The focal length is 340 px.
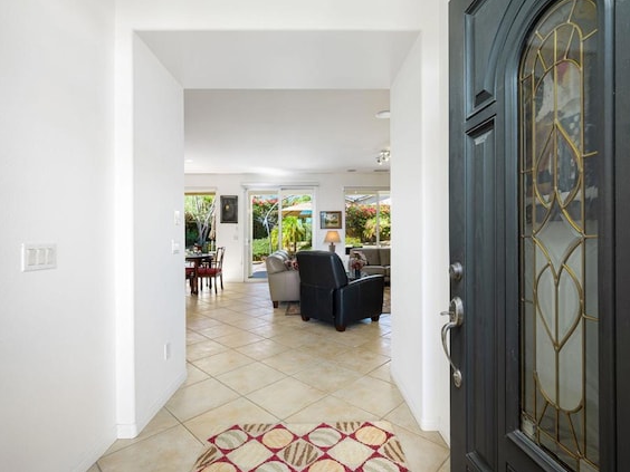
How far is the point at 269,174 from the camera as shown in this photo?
824 centimetres

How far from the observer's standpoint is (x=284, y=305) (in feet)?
18.6

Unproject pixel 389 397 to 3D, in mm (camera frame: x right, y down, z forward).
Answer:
(540, 1175, 2442)

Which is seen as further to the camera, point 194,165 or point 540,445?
point 194,165

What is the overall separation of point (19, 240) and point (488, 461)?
70.4 inches

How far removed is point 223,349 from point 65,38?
9.34 feet

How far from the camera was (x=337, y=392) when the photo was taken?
8.36 feet

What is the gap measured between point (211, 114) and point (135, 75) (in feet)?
7.62

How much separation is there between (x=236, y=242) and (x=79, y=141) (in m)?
6.67

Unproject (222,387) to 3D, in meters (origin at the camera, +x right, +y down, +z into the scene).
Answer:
(-0.72, 1.18, 2.63)

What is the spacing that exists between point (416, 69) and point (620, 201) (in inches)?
71.5

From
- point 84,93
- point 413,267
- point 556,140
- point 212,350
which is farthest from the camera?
point 212,350

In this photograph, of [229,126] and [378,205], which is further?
[378,205]

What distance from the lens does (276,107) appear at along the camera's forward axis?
4006mm

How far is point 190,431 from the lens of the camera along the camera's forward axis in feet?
6.74

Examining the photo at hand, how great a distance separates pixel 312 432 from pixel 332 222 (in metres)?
6.53

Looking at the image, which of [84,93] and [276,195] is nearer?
[84,93]

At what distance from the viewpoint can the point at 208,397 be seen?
247cm

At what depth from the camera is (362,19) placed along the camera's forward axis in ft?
6.48

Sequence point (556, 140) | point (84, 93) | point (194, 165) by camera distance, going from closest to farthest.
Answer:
point (556, 140) < point (84, 93) < point (194, 165)

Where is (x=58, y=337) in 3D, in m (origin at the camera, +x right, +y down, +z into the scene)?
(-1.17, 0.46, 1.54)

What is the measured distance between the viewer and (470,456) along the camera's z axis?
0.97 m

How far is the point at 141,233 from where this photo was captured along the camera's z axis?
6.78ft
